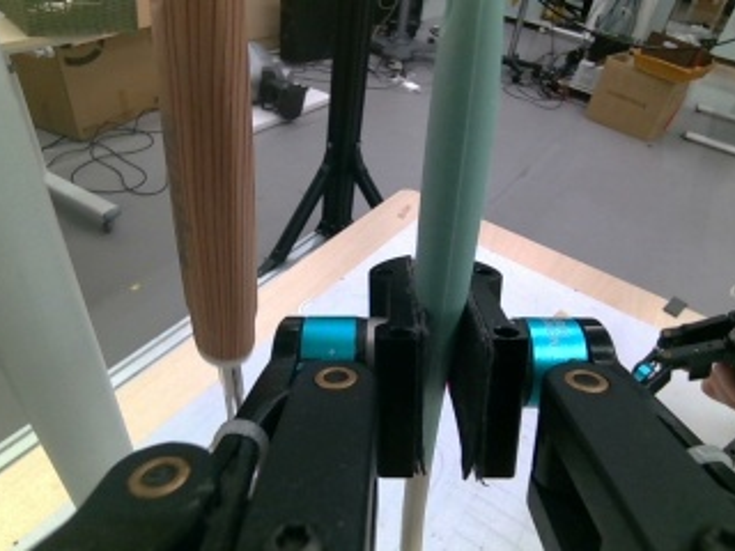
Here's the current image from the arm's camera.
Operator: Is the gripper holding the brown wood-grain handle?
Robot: No, it's holding the mint-green one.
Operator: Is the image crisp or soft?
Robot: Somewhat soft and grainy.
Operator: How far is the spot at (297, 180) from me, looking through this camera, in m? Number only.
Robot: 2.07
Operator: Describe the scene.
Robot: A black robotic gripper with blue-green metallic parts holds a mint-green handled item upright above a table with a white surface and wood-toned edges. A wooden-looking handle hangs or stands to the left, and part of another black mechanism shows at the right. Behind the table is a grey floor with cardboard boxes, cables and a black stand.
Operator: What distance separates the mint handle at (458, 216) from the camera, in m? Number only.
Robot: 0.08
